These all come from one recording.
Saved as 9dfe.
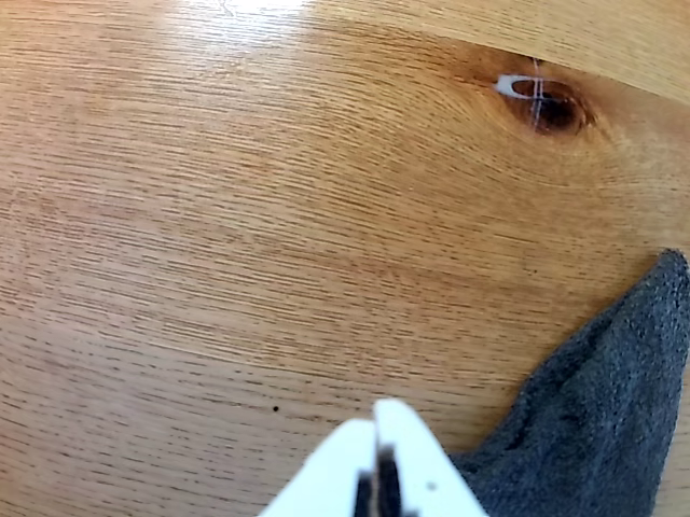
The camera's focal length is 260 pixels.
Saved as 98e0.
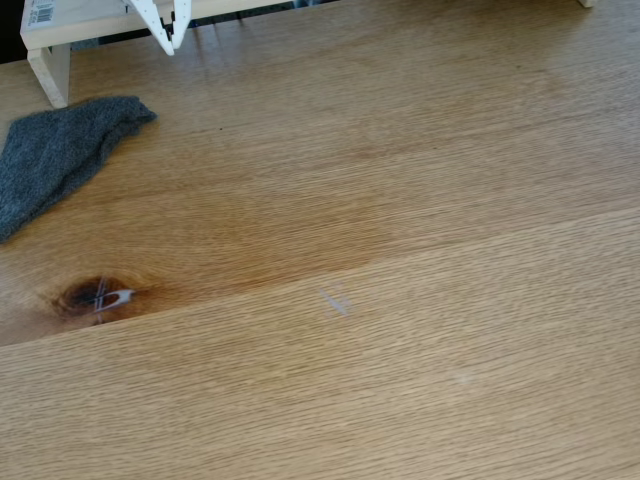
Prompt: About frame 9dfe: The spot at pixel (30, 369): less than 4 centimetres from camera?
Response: no

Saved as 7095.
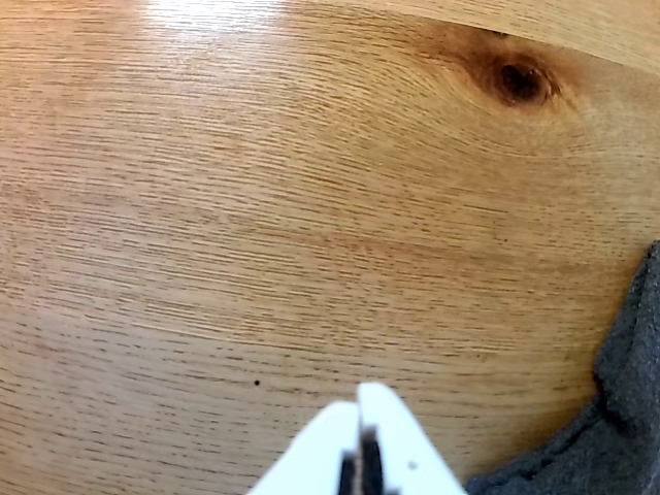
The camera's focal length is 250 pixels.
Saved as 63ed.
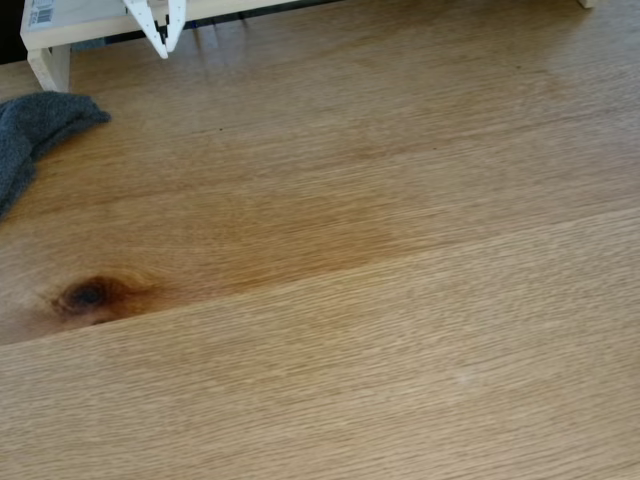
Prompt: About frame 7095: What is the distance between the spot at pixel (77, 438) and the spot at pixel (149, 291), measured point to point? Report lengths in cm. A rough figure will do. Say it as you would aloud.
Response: five centimetres

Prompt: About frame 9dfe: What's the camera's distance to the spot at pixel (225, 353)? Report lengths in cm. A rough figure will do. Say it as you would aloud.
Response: eight centimetres

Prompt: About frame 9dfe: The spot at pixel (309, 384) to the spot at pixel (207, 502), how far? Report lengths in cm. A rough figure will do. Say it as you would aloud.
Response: five centimetres

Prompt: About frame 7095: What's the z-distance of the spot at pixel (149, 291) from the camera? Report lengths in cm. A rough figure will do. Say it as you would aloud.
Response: eight centimetres

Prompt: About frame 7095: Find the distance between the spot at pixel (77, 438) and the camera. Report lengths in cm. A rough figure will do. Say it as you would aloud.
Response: eight centimetres

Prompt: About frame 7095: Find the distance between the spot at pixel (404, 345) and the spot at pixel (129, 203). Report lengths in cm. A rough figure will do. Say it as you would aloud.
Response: eleven centimetres

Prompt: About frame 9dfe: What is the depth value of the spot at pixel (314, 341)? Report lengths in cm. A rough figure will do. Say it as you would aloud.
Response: nine centimetres

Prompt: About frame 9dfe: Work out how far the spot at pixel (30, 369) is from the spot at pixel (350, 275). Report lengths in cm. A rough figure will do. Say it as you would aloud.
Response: eleven centimetres

